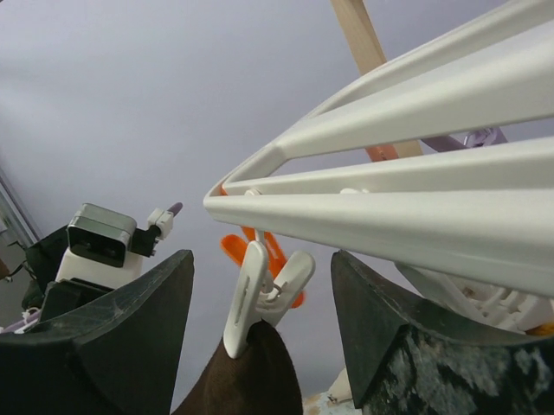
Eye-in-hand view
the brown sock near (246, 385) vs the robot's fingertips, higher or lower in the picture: lower
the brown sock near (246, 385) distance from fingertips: 6.3cm
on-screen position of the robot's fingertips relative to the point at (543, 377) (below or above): above
